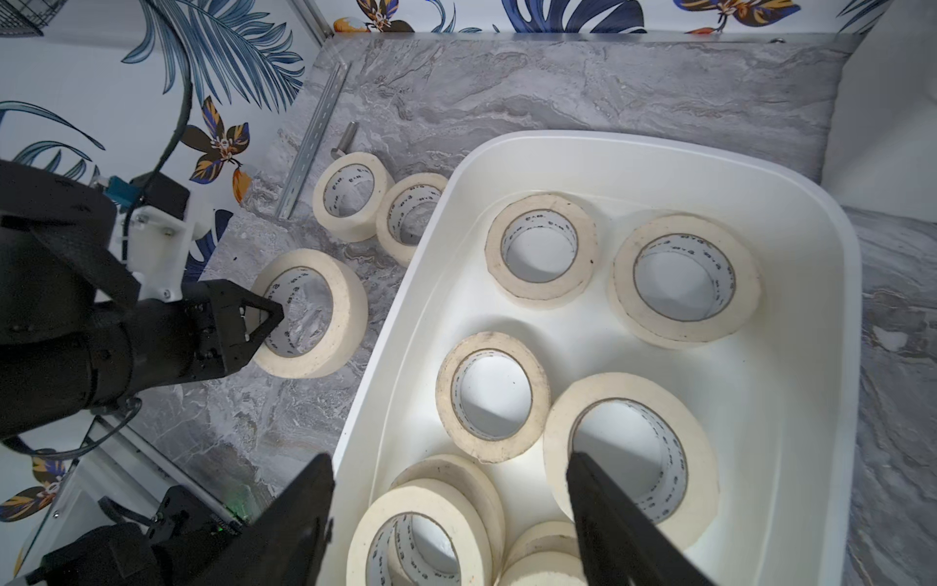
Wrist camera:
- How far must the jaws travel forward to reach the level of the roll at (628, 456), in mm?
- 146 millimeters
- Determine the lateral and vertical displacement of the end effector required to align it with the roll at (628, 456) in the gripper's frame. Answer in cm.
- 16 centimeters to the right, then 18 centimeters down
